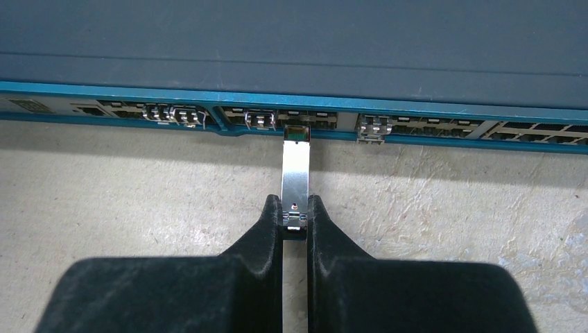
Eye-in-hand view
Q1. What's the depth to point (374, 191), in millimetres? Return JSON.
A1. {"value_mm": 162}

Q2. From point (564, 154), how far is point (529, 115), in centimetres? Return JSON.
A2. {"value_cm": 6.0}

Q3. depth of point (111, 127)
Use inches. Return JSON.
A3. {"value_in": 7.2}

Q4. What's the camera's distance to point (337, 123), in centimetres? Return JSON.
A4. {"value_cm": 15.5}

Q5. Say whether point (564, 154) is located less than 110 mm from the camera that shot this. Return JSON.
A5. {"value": false}

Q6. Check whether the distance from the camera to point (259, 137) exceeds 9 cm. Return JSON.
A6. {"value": true}

